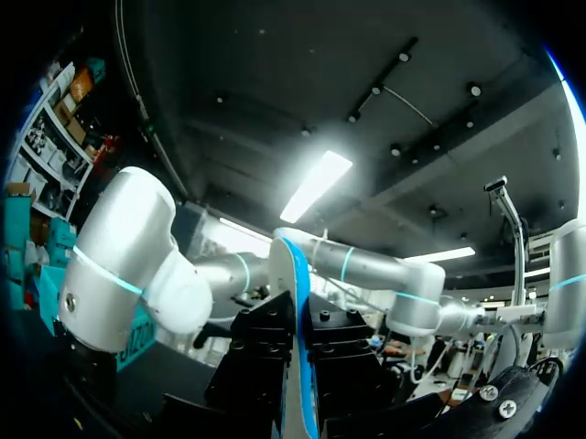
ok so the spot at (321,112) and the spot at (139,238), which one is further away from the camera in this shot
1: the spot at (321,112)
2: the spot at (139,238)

1

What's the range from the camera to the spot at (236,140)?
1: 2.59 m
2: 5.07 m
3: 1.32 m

1

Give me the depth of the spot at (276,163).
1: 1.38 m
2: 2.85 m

2

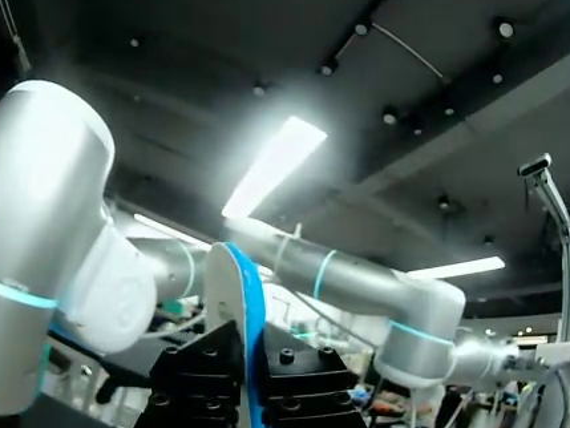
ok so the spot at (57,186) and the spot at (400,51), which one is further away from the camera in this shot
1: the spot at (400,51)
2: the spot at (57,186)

1

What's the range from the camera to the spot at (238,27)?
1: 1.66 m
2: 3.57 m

1

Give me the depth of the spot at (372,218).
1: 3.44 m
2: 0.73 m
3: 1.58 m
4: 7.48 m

1

